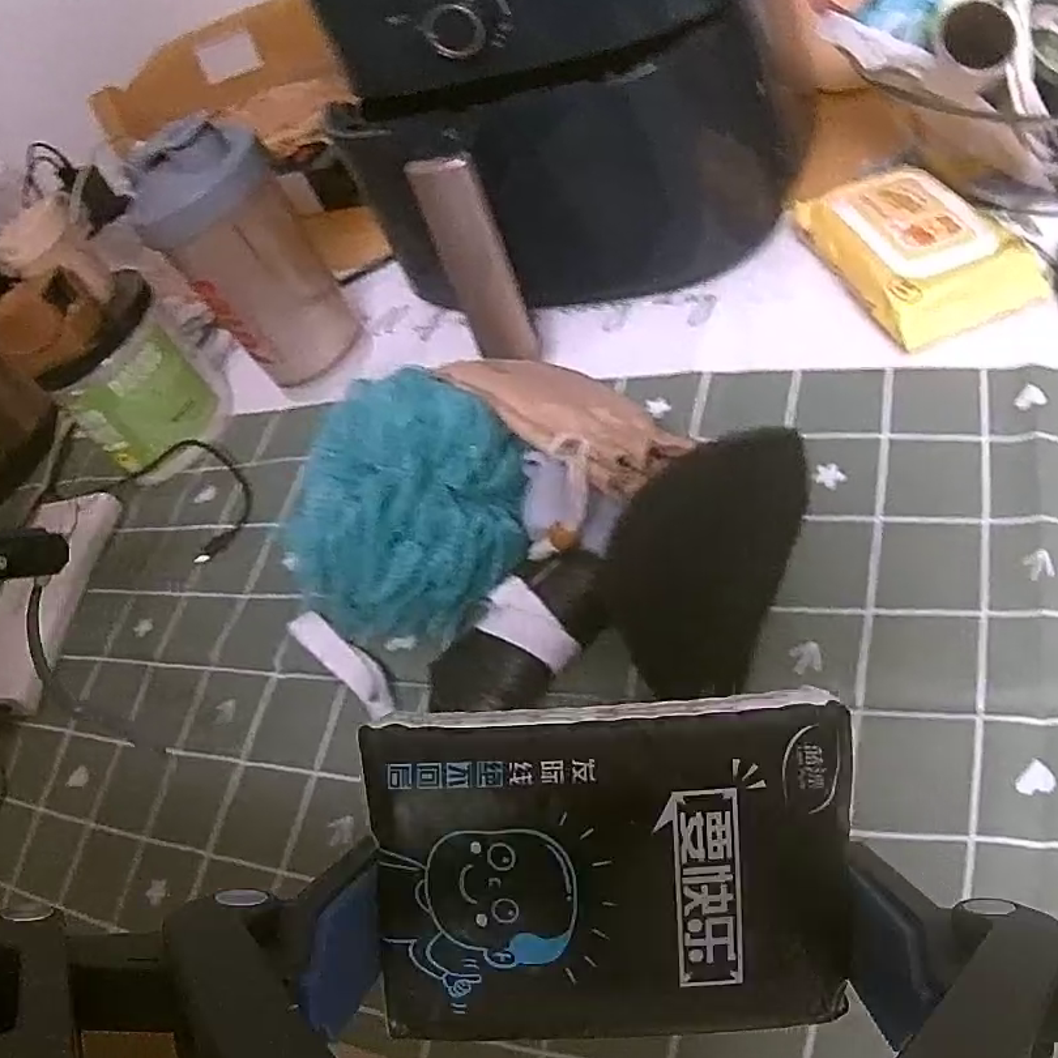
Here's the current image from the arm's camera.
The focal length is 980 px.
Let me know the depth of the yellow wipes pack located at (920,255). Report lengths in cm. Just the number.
45.8
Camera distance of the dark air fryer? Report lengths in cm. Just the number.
42.9
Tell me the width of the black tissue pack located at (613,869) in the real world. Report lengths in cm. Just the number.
6.2
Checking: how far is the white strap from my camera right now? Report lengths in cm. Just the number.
46.4
